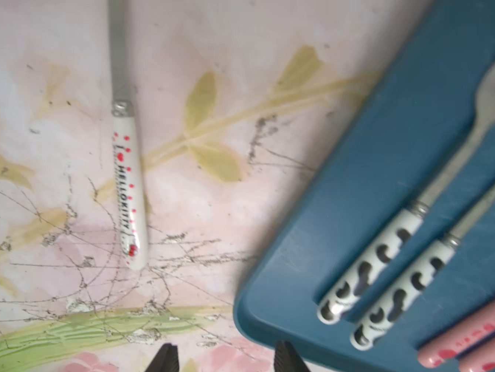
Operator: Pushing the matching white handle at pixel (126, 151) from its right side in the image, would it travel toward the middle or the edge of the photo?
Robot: The edge.
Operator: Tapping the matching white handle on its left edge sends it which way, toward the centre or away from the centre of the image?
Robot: Toward the centre.
